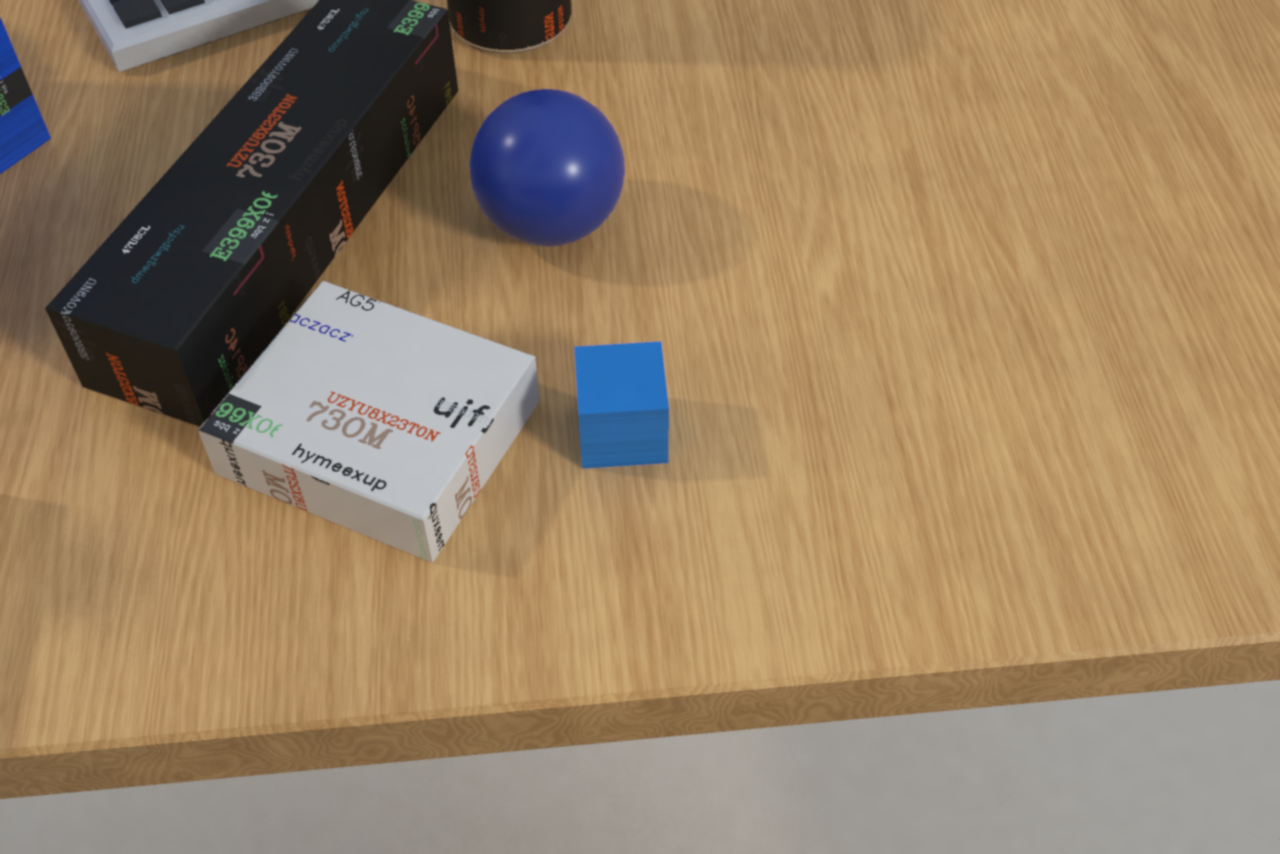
(1) Is the cube at (x=622, y=404)'s width under 0.01 meters? Answer yes or no.
Solution: No.
(2) What gripper opening do I need for the ball at (x=547, y=167)?
Solution: 0.055 meters.
(3) distance camera the cube at (x=622, y=404)
Solution: 0.464 meters.
(4) Estimate the distance between the camera and the box at (x=256, y=207).
Solution: 0.503 meters.
